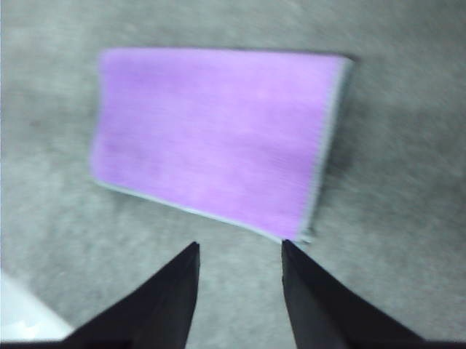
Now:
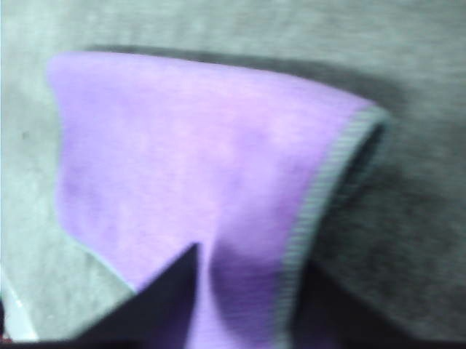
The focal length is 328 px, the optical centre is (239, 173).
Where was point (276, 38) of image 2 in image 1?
[285, 39]
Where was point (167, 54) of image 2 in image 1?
[205, 50]
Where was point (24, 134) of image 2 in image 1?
[32, 123]
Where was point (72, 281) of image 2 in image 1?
[95, 231]
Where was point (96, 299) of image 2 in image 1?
[126, 236]
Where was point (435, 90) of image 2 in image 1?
[367, 58]
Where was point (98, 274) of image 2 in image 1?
[129, 215]
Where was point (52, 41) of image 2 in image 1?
[79, 45]
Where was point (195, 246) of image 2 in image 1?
on the gripper
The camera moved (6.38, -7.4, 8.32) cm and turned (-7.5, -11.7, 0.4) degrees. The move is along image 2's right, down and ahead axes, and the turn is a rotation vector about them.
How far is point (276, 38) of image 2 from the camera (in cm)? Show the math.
Same point in image 1: (285, 39)
Lens distortion: small
With the camera's turn undone = (285, 39) rotated by (7.5, 11.7, -0.4) degrees = (361, -24)
Disparity in x = 361 − 276 = 85 px
Pixels from centre = 361 − 239 = 122 px
Depth = (focal length × move right − pixels from centre × move ahead) / disparity = (328 × 6.38 − 122 × 8.32) / 85 = (2092.64 − 1015.04) / 85 = 1077.6 / 85 = 12.7 cm
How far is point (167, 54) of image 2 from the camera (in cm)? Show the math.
Same point in image 1: (205, 50)
Lens distortion: small
With the camera's turn undone = (205, 50) rotated by (7.5, 11.7, -0.4) degrees = (271, -2)
Disparity in x = 271 − 167 = 104 px
Pixels from centre = 271 − 239 = 32 px
Depth = (focal length × move right − pixels from centre × move ahead) / disparity = (328 × 6.38 − 32 × 8.32) / 104 = (2092.64 − 266.24) / 104 = 1826.4 / 104 = 17.6 cm
